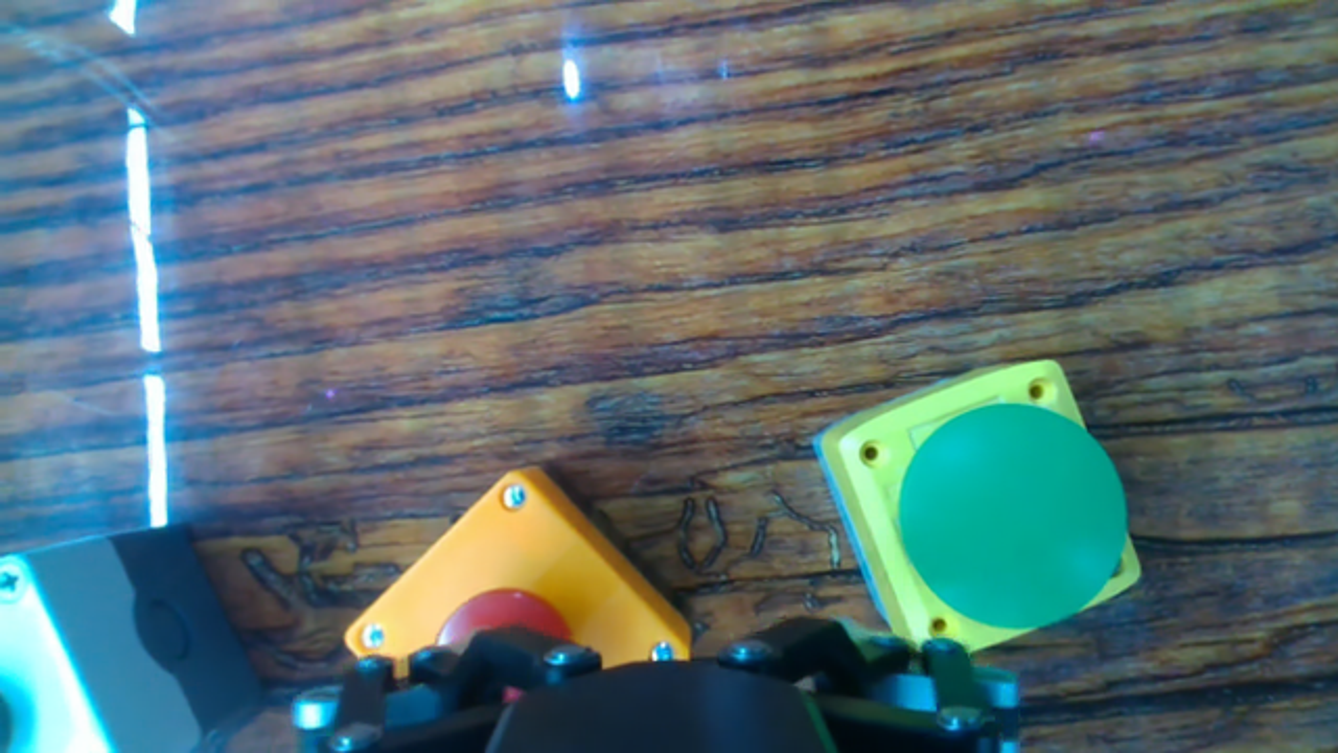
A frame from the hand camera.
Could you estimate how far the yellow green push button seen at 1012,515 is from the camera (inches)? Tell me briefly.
Somewhere near 10.2 in.

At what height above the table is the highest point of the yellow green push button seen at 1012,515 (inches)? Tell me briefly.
It reaches 3.3 in.

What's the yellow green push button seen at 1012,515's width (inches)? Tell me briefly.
I'd estimate 2.4 in.

